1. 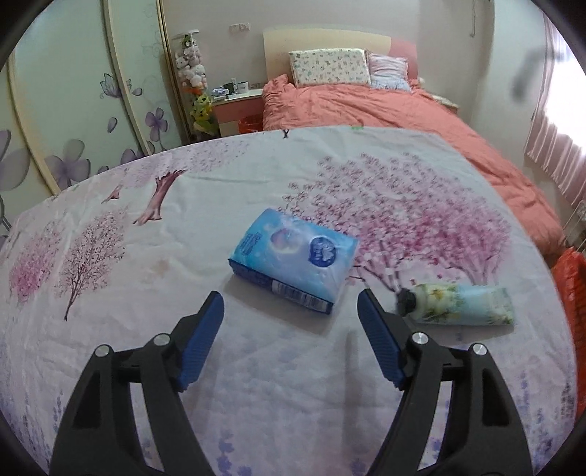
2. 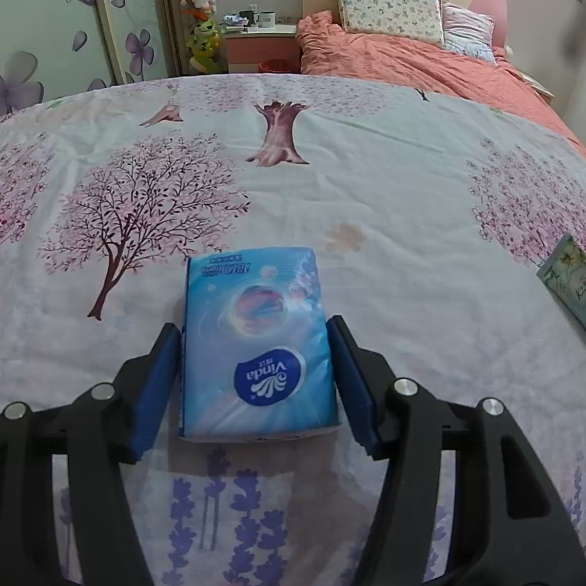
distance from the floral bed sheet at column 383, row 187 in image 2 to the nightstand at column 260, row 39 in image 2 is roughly 1.74 meters
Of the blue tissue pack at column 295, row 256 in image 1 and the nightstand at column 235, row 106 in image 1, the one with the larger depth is the nightstand.
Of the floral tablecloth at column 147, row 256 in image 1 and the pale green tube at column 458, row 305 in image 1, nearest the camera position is the pale green tube.
